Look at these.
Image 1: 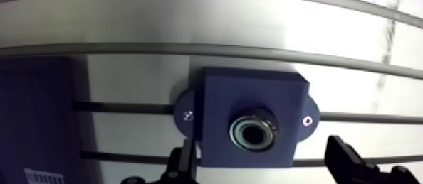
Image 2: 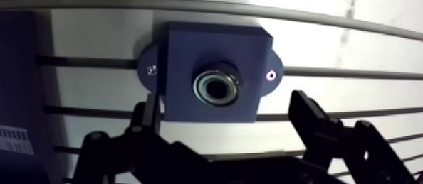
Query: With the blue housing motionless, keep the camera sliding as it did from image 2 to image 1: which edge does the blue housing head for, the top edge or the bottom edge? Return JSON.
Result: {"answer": "the bottom edge"}
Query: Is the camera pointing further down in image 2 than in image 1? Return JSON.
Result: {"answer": "yes"}
